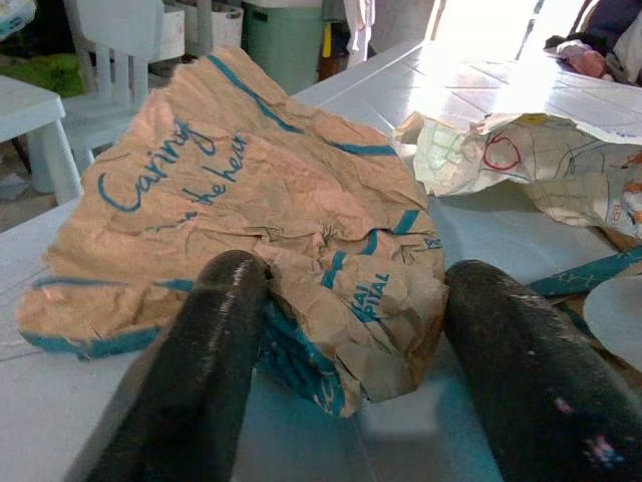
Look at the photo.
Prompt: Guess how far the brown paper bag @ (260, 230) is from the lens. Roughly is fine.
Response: 122 millimeters.

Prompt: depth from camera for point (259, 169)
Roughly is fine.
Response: 138 millimeters.

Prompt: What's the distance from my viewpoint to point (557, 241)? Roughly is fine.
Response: 173 millimeters.

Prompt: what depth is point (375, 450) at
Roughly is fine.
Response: 94 millimeters.

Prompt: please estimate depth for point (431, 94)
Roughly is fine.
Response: 397 millimeters.

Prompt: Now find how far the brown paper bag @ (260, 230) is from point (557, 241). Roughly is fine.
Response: 128 millimeters.

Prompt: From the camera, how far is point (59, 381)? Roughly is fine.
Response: 93 millimeters.

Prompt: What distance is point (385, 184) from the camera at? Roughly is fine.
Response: 135 millimeters.

